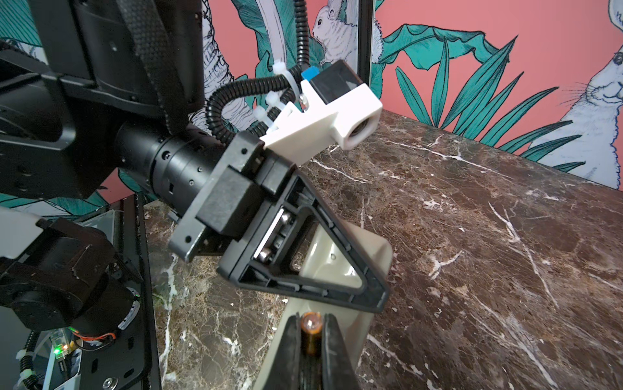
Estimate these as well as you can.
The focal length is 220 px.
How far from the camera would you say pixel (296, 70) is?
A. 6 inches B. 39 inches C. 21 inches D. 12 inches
A
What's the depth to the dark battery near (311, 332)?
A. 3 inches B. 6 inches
A
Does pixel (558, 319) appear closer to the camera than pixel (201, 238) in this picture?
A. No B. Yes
A
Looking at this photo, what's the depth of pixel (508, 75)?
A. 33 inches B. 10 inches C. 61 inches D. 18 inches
D
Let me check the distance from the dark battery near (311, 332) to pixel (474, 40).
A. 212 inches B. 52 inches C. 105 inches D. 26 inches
D
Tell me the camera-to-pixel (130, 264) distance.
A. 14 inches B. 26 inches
A
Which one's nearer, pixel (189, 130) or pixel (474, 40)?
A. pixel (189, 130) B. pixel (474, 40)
A
